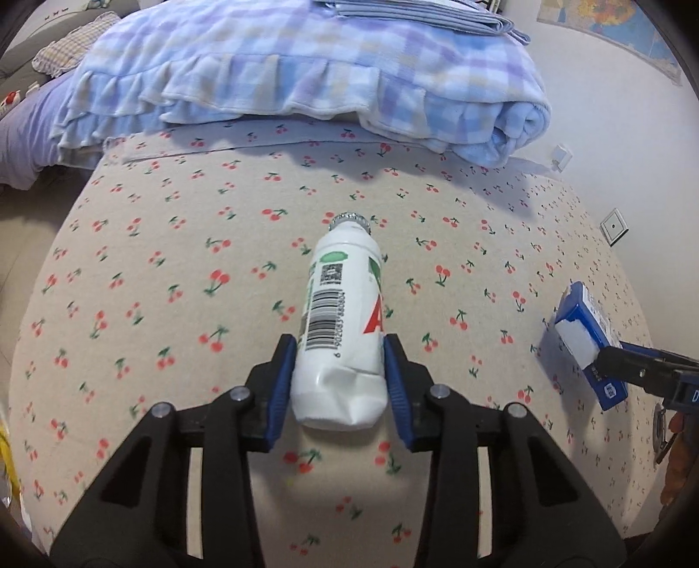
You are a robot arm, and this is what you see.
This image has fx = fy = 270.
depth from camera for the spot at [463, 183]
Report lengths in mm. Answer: 264 millimetres
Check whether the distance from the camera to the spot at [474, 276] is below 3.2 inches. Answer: no
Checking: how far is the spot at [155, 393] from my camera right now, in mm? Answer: 105 millimetres
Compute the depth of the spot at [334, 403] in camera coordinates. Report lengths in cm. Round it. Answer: 9 centimetres
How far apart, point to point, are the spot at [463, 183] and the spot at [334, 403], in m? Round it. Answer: 0.27 metres
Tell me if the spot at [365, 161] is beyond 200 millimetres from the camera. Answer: yes
